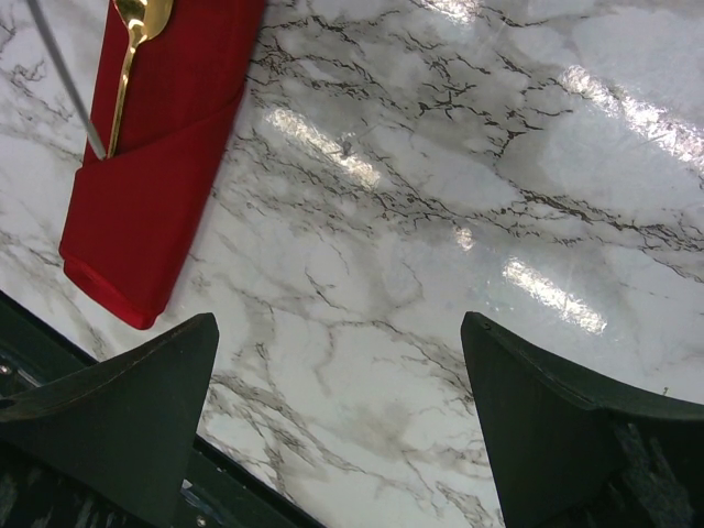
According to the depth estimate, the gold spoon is 8 inches from the camera.
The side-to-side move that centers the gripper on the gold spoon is 4 inches left.
